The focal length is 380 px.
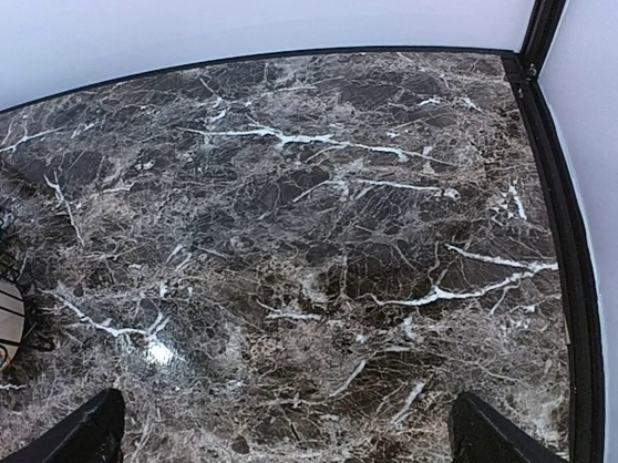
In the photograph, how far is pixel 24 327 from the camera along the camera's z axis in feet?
1.18

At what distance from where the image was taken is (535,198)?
344 millimetres

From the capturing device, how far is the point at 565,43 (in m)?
0.37

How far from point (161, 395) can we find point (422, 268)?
26.9 centimetres

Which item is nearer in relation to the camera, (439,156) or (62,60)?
(439,156)

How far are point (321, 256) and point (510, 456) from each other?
0.950 feet

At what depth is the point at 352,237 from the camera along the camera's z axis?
0.35 meters

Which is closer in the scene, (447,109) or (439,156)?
(439,156)

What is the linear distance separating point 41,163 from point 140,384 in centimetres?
38.3

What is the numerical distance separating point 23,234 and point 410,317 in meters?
0.49

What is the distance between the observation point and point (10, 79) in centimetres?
52.1

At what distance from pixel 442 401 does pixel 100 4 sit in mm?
627

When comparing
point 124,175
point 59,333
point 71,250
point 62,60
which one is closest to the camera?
point 59,333

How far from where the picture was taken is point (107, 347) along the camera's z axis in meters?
0.34

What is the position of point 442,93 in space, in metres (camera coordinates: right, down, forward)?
(0.161, -0.163, 0.414)

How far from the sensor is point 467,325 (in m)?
0.31

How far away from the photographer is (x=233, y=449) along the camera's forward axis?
28.8cm

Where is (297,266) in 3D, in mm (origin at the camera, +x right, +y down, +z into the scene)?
(-11, 32, 351)

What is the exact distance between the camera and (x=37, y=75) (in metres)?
0.53

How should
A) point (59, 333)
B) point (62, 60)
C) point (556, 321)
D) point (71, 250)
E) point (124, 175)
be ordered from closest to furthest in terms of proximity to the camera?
1. point (556, 321)
2. point (59, 333)
3. point (71, 250)
4. point (124, 175)
5. point (62, 60)

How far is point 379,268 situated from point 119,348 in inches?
10.56

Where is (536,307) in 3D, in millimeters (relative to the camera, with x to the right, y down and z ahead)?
(209, 69, 301)

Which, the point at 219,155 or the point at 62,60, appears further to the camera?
the point at 62,60
